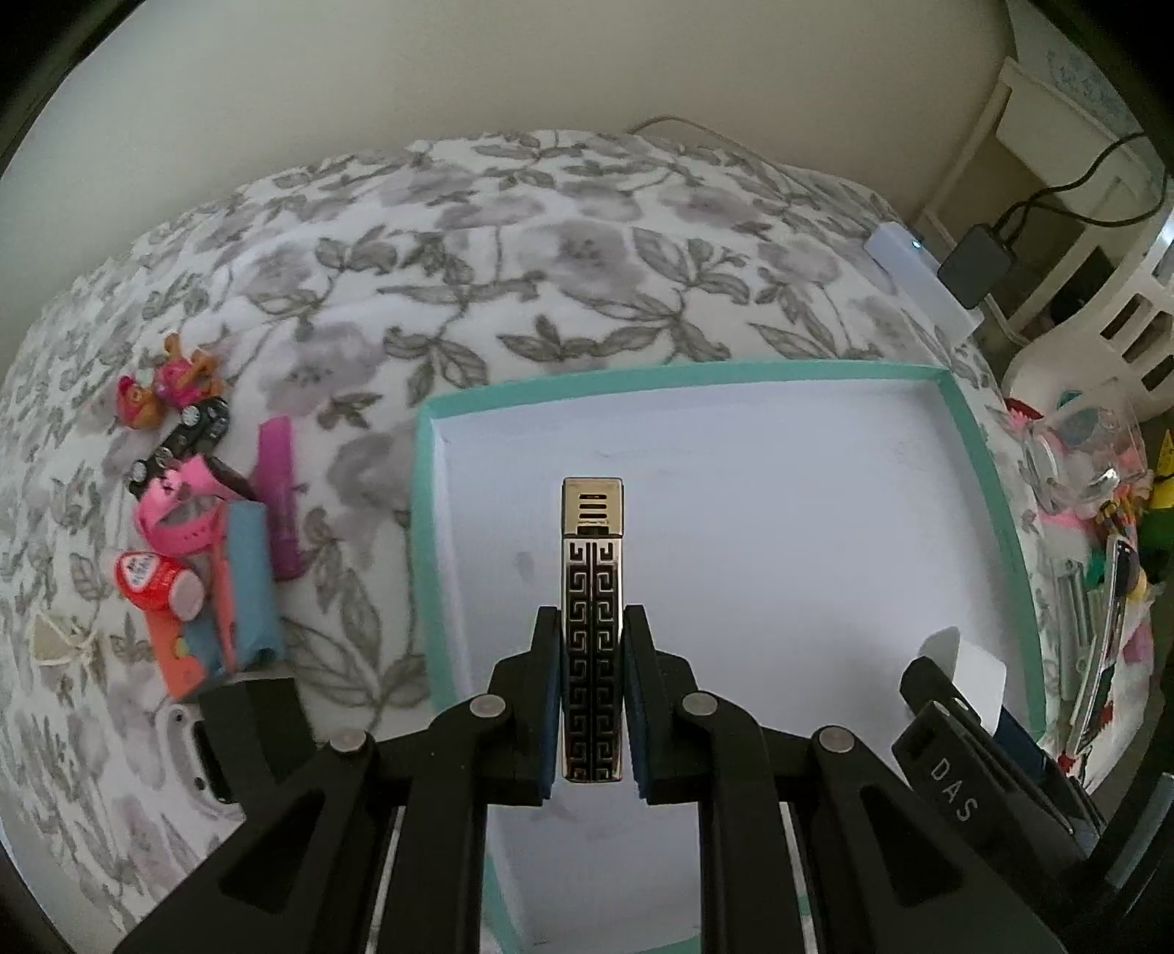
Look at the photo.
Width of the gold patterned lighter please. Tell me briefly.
roughly 1.4 cm

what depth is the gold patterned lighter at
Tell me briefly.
Around 11.3 cm.

